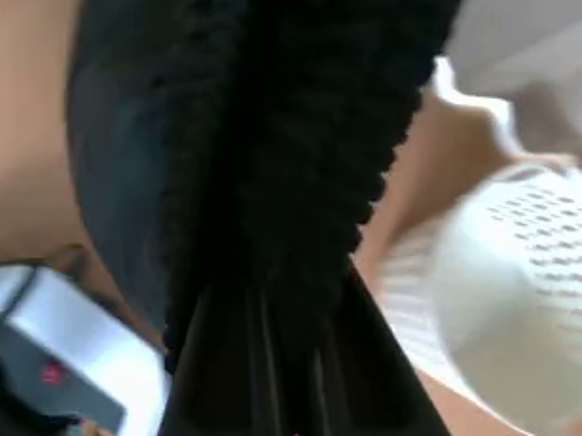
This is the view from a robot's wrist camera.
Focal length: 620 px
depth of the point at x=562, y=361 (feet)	4
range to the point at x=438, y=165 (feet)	4
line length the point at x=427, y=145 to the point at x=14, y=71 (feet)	3
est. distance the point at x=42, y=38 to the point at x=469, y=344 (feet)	4
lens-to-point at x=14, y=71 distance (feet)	4
